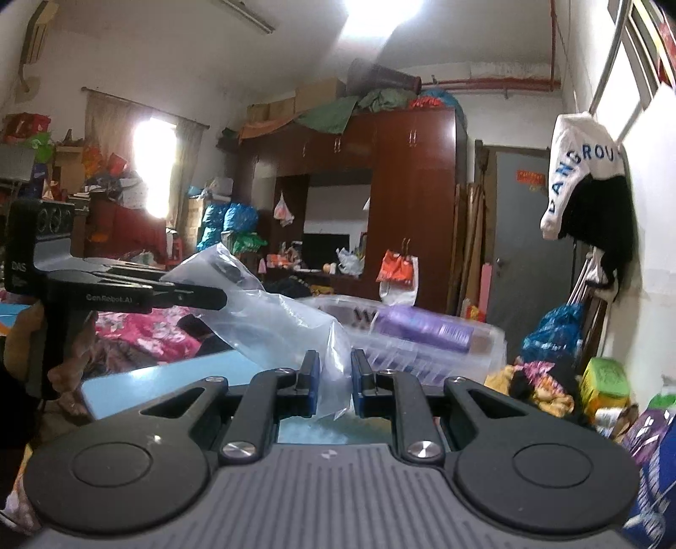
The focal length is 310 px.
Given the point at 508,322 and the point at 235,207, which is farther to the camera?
the point at 235,207

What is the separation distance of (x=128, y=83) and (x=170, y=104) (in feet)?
2.153

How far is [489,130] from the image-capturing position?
2559mm

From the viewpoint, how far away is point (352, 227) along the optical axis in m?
3.327

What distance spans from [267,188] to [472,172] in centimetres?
217.2

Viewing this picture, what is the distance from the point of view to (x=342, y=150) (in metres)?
2.842

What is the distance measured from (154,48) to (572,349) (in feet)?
15.099

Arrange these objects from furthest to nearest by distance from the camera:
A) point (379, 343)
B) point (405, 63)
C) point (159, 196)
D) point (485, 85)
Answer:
point (159, 196)
point (405, 63)
point (485, 85)
point (379, 343)

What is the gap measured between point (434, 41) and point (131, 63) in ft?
10.907

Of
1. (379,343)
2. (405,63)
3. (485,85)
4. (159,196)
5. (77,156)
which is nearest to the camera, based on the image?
(379,343)

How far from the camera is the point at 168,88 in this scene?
114.69 inches

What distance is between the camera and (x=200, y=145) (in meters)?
3.510

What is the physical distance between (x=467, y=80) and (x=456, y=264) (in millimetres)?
1914

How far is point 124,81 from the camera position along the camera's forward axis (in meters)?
2.421

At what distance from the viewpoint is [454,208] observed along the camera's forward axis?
2.325 metres

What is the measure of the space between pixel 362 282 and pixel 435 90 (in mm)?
2010

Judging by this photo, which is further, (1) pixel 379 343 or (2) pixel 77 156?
(2) pixel 77 156

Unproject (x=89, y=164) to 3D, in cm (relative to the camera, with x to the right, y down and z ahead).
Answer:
(-236.5, -114.4, 220.0)

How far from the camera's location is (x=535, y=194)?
7.210 ft

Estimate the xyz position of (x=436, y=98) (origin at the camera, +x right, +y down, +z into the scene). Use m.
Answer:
(0.917, -1.662, 2.377)

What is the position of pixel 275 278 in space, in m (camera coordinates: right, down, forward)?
(-0.616, -0.055, 3.259)

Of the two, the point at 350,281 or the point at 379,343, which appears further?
the point at 350,281

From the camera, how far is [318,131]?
9.763 feet
